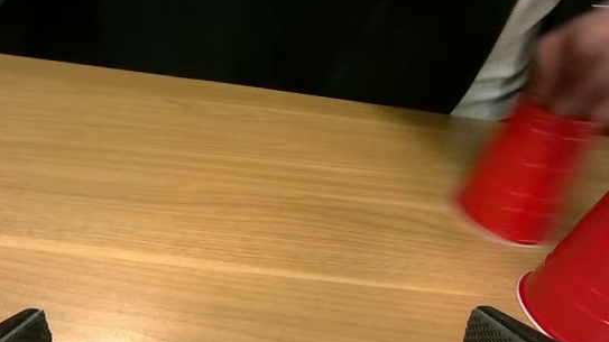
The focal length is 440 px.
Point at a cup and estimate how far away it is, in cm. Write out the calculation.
Location: (513, 196)
Edges: (496, 235), (549, 110)
Apparent size = sqrt((549 - 496)**2 + (235 - 110)**2) = 136 px
True size ~ 11.6 cm
Depth = focal length * true size / apparent size = 440 * 11.6 / 136 = 37.5 cm
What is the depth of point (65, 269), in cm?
29.0
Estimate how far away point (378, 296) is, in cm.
30.6
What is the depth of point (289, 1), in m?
0.58
